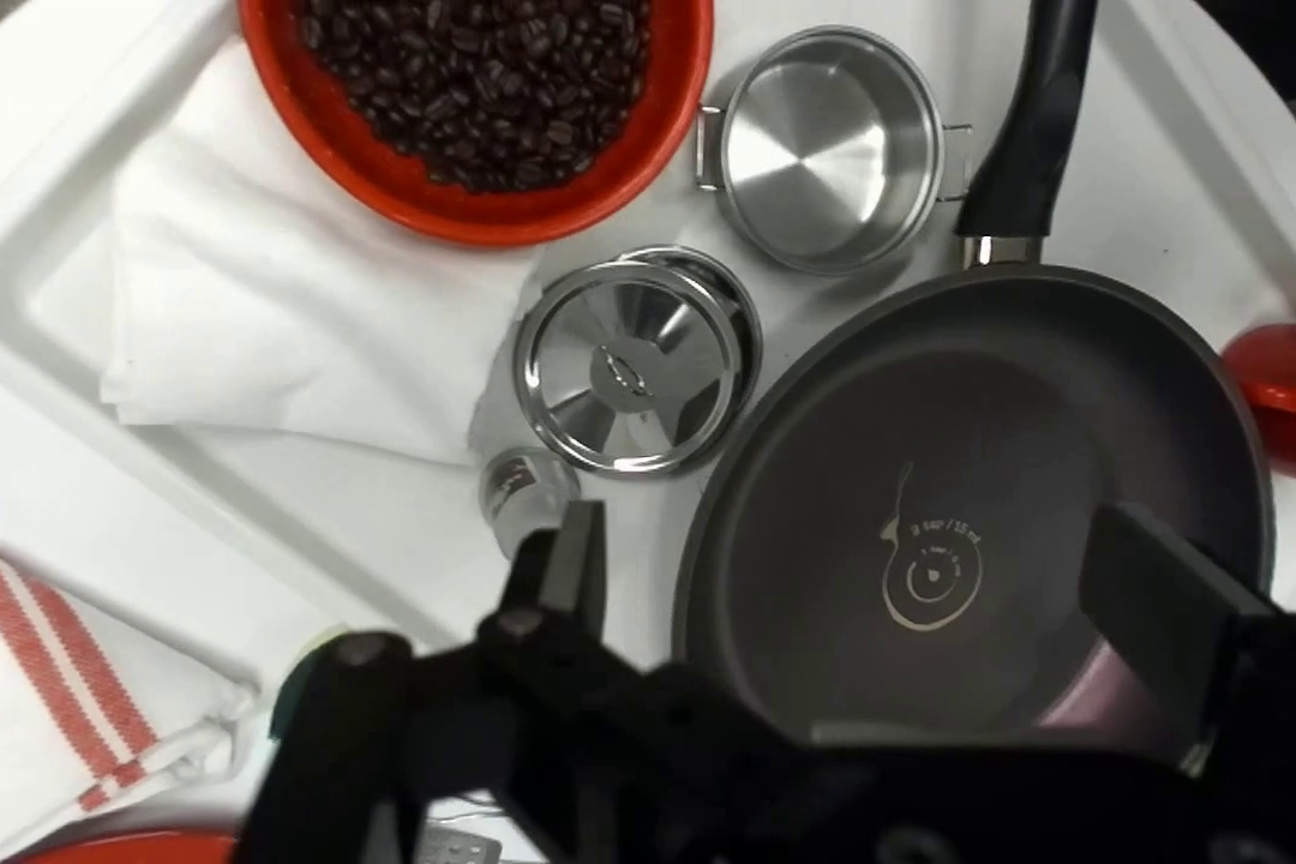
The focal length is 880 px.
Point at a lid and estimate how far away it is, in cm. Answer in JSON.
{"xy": [629, 352], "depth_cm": 38.7}
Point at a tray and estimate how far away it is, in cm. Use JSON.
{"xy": [352, 517], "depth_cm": 38.1}
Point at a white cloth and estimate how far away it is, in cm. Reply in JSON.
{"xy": [315, 322], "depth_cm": 32.4}
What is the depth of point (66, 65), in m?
0.325
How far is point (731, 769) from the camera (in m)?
0.084
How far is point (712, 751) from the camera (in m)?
0.087
